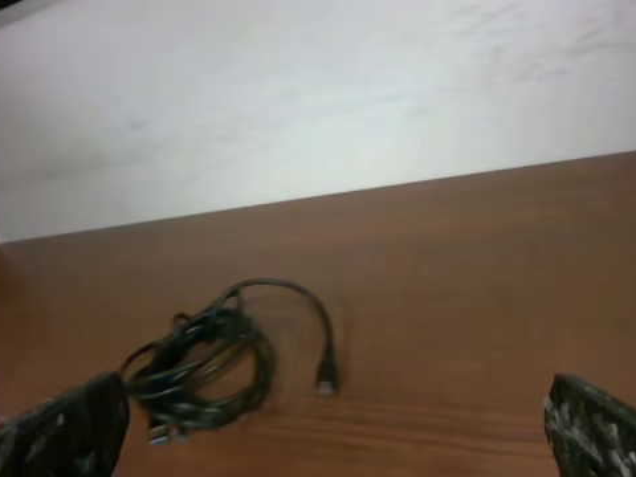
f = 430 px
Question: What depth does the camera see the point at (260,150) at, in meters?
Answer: 0.669 meters

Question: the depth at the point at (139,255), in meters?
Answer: 0.685 meters

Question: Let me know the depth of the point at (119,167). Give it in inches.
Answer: 30.1 inches

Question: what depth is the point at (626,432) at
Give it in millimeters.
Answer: 67 millimeters

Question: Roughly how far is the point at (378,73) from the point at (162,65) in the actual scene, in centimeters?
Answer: 31.8 centimeters

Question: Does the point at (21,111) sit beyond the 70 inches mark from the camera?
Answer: no

